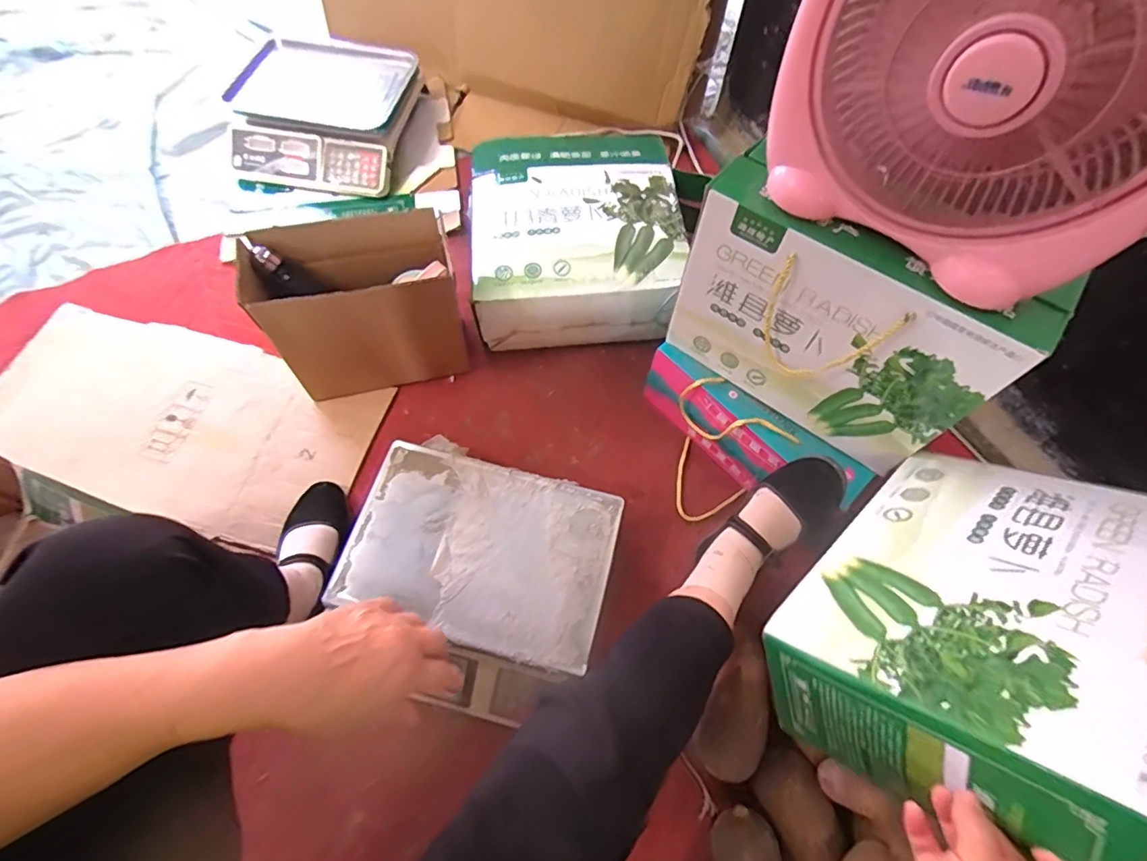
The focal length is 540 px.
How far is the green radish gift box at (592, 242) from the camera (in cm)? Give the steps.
Edge pixels: (469, 242), (688, 242)
Physical size across the line of sight ≈ 38.7 cm
Size in the image = 688 - 469 = 219 px
Depth = focal length · physical size / size in the image = 540 · 38.7 / 219 = 95.4 cm
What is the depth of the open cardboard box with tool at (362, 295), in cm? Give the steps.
Edge pixels: (237, 301), (450, 262)
Physical size across the line of sight ≈ 33.2 cm
Size in the image = √((450 - 237)² + (301 - 262)²) = 217 px
Depth = focal length · physical size / size in the image = 540 · 33.2 / 217 = 82.6 cm
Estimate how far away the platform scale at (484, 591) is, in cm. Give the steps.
Edge pixels: (341, 551), (599, 617)
Physical size across the line of sight ≈ 35.6 cm
Size in the image = √((599 - 341)² + (617 - 551)²) = 266 px
Depth = focal length · physical size / size in the image = 540 · 35.6 / 266 = 72.3 cm
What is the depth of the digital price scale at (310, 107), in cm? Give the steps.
Edge pixels: (222, 95), (419, 95)
Physical size across the line of sight ≈ 41.2 cm
Size in the image = 419 - 222 = 197 px
Depth = focal length · physical size / size in the image = 540 · 41.2 / 197 = 112.9 cm
